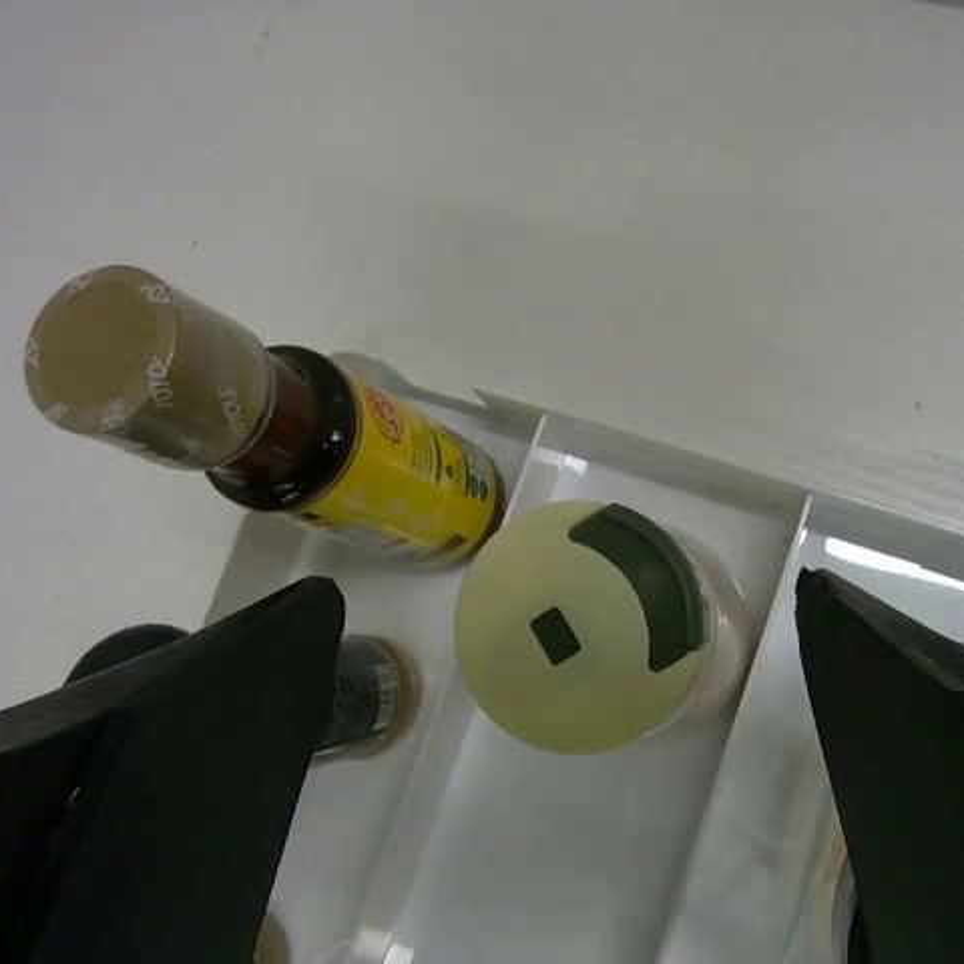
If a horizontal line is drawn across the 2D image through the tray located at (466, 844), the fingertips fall above it.
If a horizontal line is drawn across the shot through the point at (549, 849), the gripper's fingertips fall above it.
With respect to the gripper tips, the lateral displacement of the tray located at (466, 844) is 3.4 cm left.
